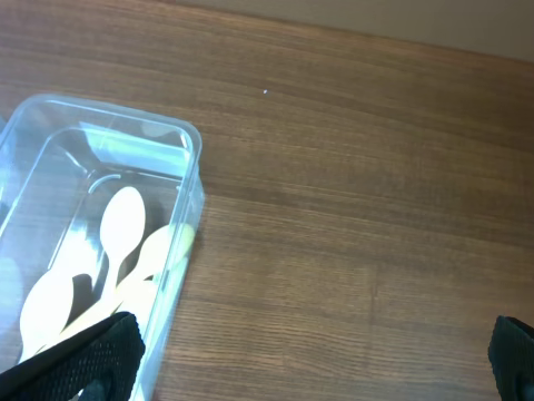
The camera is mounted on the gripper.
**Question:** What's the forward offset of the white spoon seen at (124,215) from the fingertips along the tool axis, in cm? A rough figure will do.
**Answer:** 21

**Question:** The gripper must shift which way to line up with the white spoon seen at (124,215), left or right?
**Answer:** left

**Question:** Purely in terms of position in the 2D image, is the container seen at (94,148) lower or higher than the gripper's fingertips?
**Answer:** higher

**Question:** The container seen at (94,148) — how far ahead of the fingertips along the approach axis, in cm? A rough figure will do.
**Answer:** 23

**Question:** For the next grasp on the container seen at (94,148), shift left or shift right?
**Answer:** left

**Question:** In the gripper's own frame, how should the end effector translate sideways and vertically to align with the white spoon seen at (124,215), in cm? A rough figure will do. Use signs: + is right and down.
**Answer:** -17, 7

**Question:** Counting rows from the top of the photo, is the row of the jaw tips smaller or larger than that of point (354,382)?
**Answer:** smaller

